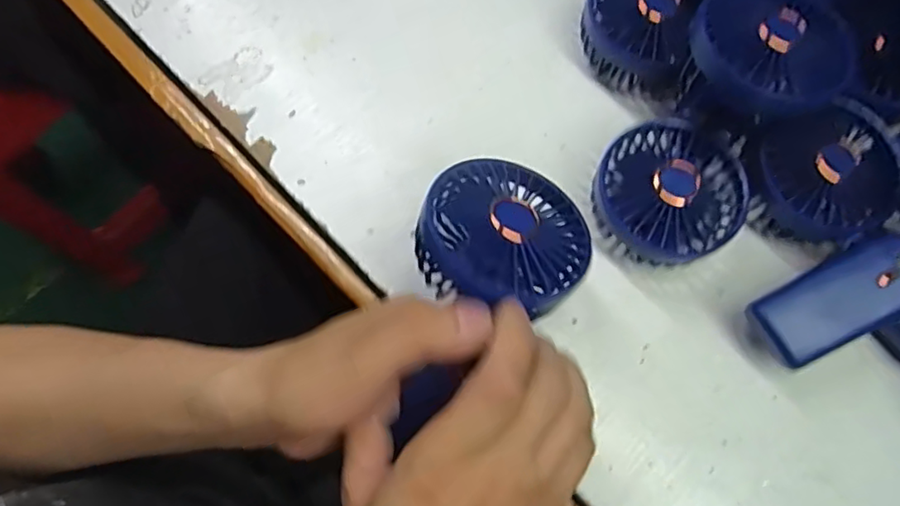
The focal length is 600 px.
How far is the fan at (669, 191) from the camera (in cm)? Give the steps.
Edge pixels: (590, 192), (748, 191)
True size ≈ 9.7 cm
Apparent size = √((748 - 590)² + (192 - 191)²) = 158 px
Distance from the camera = focal length × true size / apparent size = 600 × 9.7 / 158 = 36.8 cm
